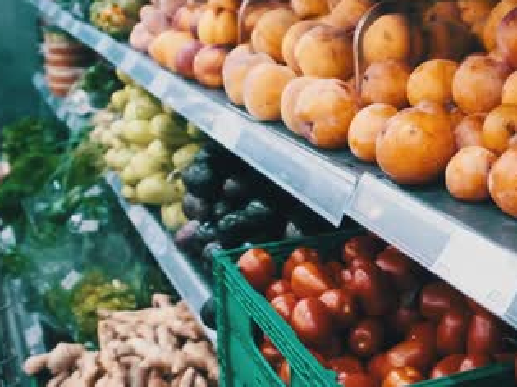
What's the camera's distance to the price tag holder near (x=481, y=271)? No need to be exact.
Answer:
approx. 64 centimetres
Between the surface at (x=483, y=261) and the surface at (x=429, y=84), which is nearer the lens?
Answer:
the surface at (x=483, y=261)
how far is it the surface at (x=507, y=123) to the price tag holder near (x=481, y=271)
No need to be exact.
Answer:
approx. 13 centimetres
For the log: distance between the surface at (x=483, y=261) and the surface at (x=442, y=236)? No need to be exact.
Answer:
approx. 5 centimetres
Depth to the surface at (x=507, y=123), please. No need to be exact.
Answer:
approx. 73 centimetres
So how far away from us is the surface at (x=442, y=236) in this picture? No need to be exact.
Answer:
approx. 68 centimetres
